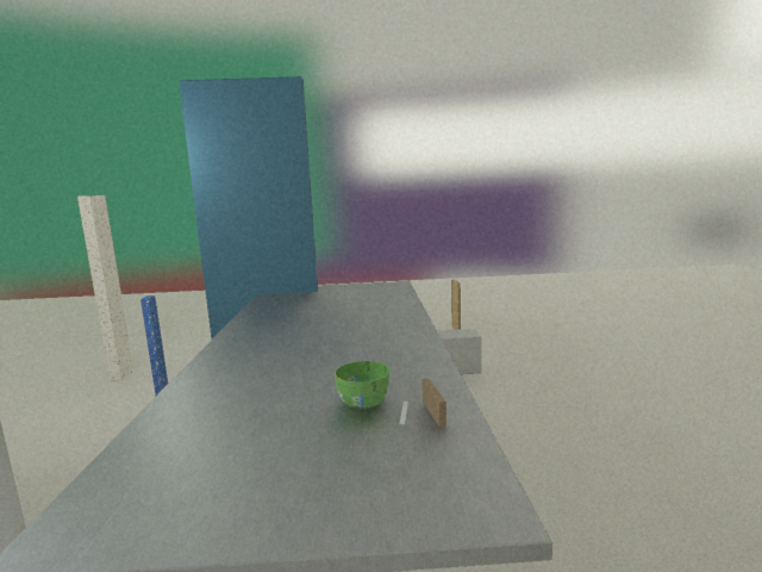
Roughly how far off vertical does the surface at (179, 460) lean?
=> 90°
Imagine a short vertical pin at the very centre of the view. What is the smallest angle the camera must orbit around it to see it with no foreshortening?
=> 12°
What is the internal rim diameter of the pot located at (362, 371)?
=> 11.6cm
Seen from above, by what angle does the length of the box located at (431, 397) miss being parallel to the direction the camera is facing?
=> 11°
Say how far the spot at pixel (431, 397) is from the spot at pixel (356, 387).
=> 15.5cm
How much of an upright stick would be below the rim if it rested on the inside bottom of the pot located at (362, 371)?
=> 6.3cm
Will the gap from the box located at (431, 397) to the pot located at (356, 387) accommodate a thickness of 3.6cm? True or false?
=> true
